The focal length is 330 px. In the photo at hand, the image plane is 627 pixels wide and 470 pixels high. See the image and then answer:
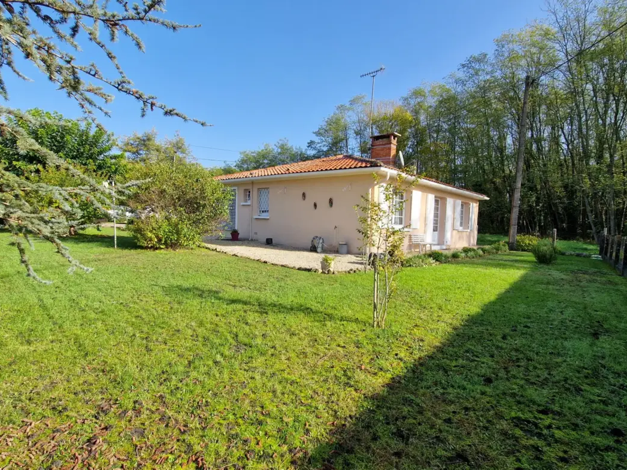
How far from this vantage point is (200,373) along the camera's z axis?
2.68 meters

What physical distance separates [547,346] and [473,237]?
14.3m

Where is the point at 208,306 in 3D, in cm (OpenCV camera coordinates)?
(-141, 97, 447)

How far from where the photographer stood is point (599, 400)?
2.31 metres

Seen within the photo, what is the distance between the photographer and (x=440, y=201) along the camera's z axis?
13.6 m

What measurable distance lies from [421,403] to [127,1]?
3.16 m

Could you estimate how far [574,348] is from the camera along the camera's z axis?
327 centimetres

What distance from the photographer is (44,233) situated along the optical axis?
1711 mm

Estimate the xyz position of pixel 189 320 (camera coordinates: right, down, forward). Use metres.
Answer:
(-1.45, 1.01, 3.92)

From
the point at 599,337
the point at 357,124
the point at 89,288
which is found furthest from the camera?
the point at 357,124

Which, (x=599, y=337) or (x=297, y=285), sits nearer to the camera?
(x=599, y=337)

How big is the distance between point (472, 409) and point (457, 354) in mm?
962

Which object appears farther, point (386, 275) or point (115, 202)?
point (386, 275)

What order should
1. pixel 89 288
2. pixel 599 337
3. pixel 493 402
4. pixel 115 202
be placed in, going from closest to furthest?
pixel 493 402 → pixel 115 202 → pixel 599 337 → pixel 89 288

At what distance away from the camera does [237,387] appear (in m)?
2.49

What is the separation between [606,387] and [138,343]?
4.09 meters

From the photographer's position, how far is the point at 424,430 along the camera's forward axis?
2.00 meters

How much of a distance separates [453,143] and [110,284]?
24.6 metres

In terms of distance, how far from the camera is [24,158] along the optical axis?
48.2 ft

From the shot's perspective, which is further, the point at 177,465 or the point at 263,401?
the point at 263,401

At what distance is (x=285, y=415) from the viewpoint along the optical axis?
2.16 meters

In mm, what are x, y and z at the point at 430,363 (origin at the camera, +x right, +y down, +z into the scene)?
(1066, 1163, 2910)

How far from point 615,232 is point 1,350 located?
22.2 m
